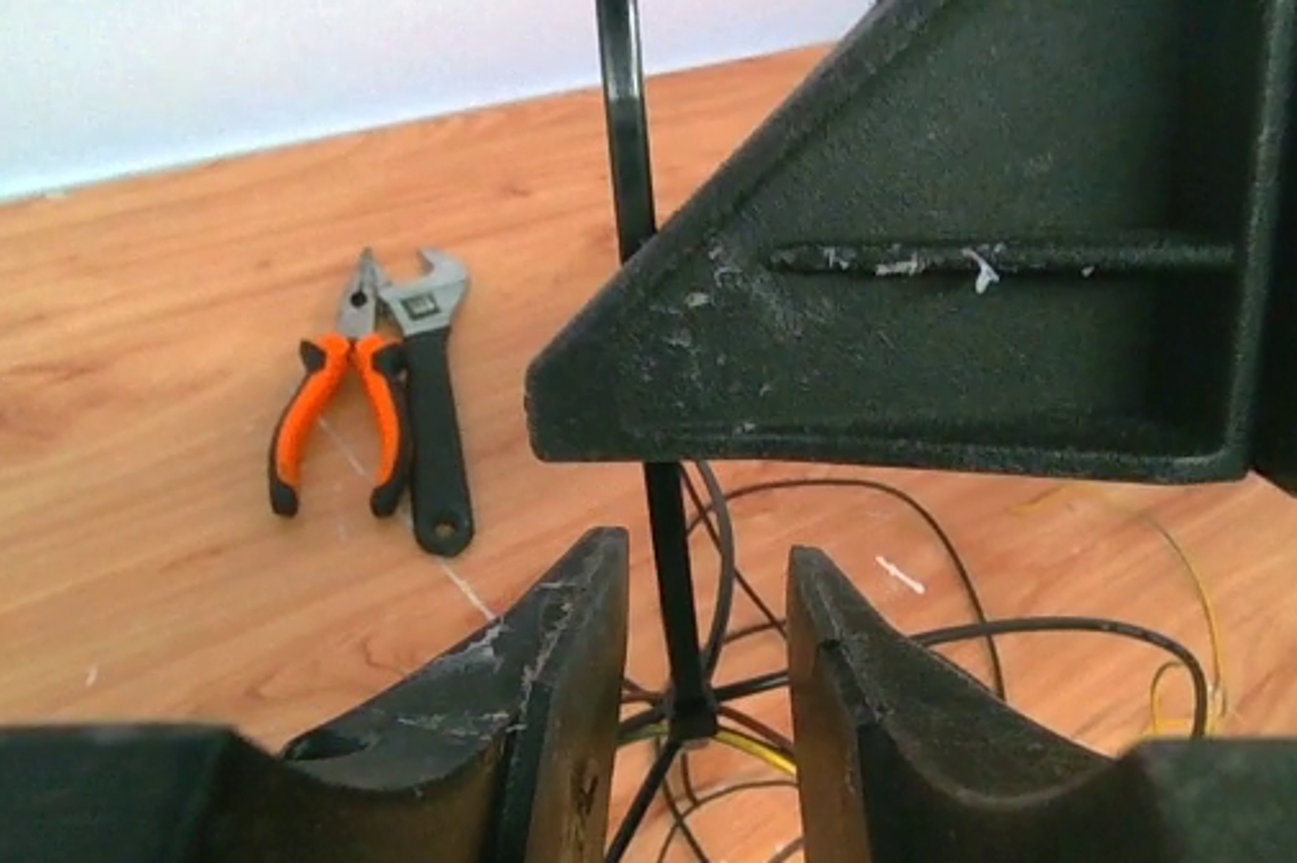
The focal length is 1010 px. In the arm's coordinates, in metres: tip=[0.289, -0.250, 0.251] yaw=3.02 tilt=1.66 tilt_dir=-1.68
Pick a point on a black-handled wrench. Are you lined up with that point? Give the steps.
Black-handled wrench: pixel (419, 304)
Spot straight below the gripper: (701, 560)
Error right in the picture ≈ -0.121 m
Error up in the picture ≈ 0.306 m
Picture right, in the arm's axes = (cos(yaw), sin(yaw)) = (cos(3.02), sin(3.02)) = (-0.993, 0.121)
Picture up, in the arm's axes = (-sin(yaw), cos(yaw)) = (-0.121, -0.993)
Move = error right * picture right + error up * picture up = -0.121 * (-0.993, 0.121) + 0.306 * (-0.121, -0.993) = (0.083, -0.318) m
New position = tip + move = (0.289, -0.250) + (0.083, -0.318) = (0.372, -0.568) m
Distance to move = sqrt(0.083^2 + (-0.318)^2) = 0.329 m
Lined up (within 0.02 m)? 0.329 >= 0.02, so no
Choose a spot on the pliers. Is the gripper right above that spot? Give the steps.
Pliers: pixel (358, 342)
Spot straight below the gripper: (701, 560)
Error right in the picture ≈ -0.140 m
Error up in the picture ≈ 0.262 m
Picture right, in the arm's axes = (cos(yaw), sin(yaw)) = (cos(3.02), sin(3.02)) = (-0.993, 0.121)
Picture up, in the arm's axes = (-sin(yaw), cos(yaw)) = (-0.121, -0.993)
Move = error right * picture right + error up * picture up = -0.140 * (-0.993, 0.121) + 0.262 * (-0.121, -0.993) = (0.107, -0.277) m
New position = tip + move = (0.289, -0.250) + (0.107, -0.277) = (0.396, -0.527) m
Distance to move = sqrt(0.107^2 + (-0.277)^2) = 0.297 m
Lined up (within 0.02 m)? 0.297 >= 0.02, so no
